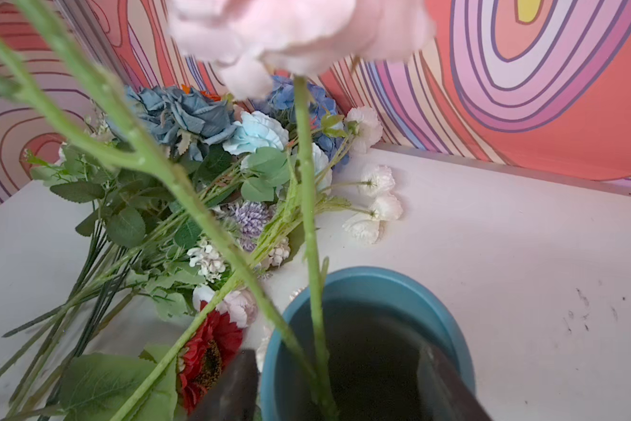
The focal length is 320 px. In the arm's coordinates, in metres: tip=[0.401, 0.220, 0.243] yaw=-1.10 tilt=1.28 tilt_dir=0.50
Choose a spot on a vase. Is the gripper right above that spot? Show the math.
Vase: at (393, 283)
Where the gripper would land: below the picture
Error right in the picture ≈ 0.022 m
Error up in the picture ≈ 0.032 m
Picture right, in the arm's axes = (cos(yaw), sin(yaw)) = (cos(-1.10), sin(-1.10)) = (0.454, -0.891)
Picture up, in the arm's axes = (-sin(yaw), cos(yaw)) = (0.891, 0.454)
Move = error right × picture right + error up × picture up = 0.022 × (0.454, -0.891) + 0.032 × (0.891, 0.454) = (0.039, -0.005) m
Goal = tip + move = (0.401, 0.220) + (0.039, -0.005) = (0.440, 0.215) m
Distance to move = √(0.039² + (-0.005)²) = 0.039 m
Lined up (within 0.02 m)? 0.039 ≥ 0.02, so no
